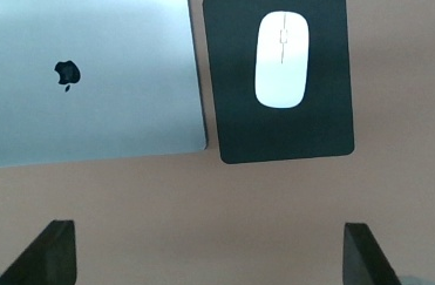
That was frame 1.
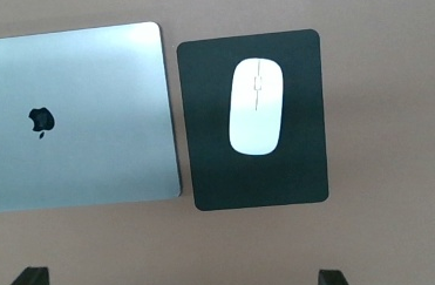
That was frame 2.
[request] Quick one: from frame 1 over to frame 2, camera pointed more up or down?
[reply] up
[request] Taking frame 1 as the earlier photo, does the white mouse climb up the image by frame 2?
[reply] no
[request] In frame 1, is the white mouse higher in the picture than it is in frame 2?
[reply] yes
